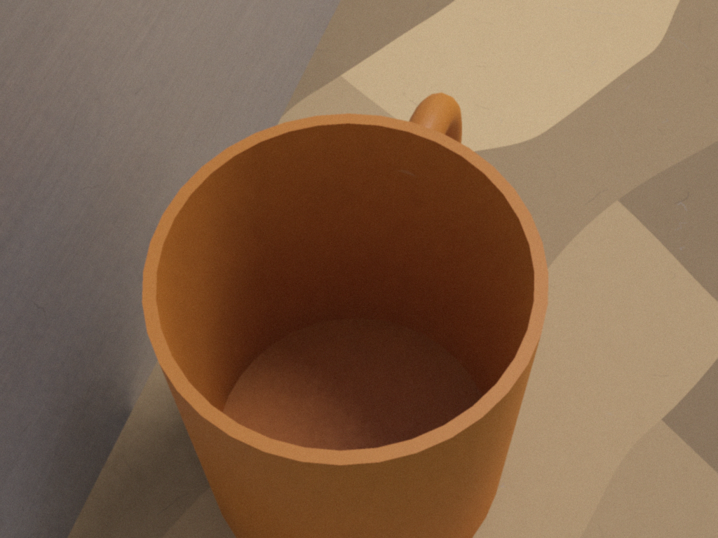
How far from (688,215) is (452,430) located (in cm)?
18.1

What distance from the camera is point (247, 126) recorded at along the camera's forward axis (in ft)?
1.15

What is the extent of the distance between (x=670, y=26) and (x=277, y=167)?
210 mm

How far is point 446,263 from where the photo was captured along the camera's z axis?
0.946ft

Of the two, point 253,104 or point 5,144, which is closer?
point 5,144

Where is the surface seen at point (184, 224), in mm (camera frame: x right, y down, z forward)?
(-40, -10, 245)

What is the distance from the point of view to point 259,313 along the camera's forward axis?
0.31 m

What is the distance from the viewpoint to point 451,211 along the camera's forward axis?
26.7cm

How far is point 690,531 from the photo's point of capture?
0.993 feet

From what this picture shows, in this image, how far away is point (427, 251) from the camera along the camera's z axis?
290 millimetres

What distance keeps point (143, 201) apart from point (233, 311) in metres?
0.04

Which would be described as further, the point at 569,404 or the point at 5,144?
the point at 569,404

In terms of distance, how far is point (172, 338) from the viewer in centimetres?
24.5

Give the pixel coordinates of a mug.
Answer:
(349, 325)

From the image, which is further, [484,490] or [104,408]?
[104,408]

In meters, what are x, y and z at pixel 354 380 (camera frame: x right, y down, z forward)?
(-0.001, 0.034, 0.324)

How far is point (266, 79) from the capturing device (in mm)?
355

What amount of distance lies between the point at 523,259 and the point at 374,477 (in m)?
0.06
